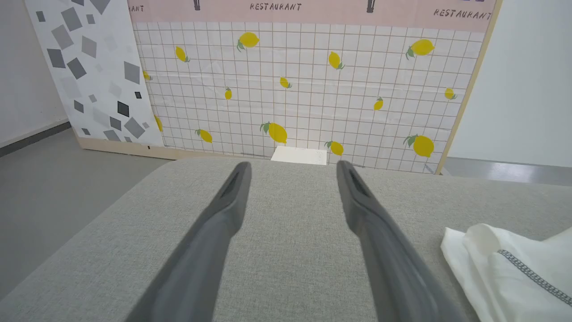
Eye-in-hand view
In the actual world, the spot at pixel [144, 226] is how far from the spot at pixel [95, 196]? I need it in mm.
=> Approximately 874 mm.
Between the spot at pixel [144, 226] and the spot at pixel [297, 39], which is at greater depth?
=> The spot at pixel [297, 39].
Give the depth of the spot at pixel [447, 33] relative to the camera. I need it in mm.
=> Approximately 685 mm.
